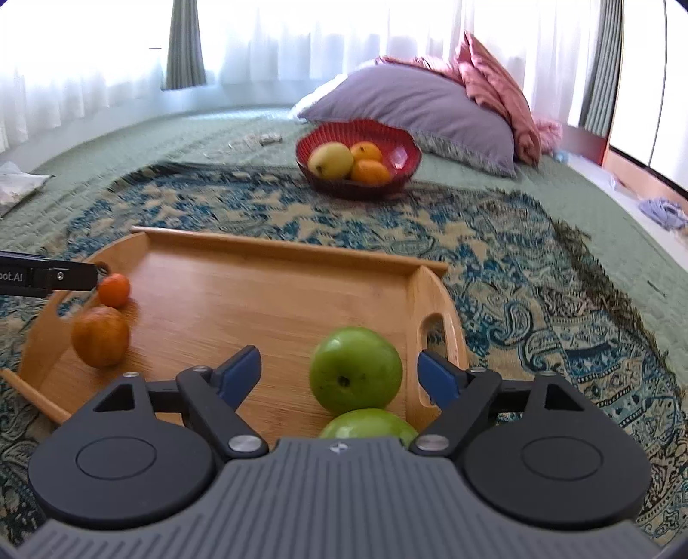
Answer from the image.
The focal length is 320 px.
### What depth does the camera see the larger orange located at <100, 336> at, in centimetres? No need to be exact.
18 centimetres

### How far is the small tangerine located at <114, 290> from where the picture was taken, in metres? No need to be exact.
0.24 metres

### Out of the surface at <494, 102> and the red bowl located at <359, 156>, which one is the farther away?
the surface at <494, 102>

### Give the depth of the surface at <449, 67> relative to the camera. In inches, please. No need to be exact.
36 inches

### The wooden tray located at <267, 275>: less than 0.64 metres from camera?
yep

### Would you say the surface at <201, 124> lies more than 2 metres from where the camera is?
nope

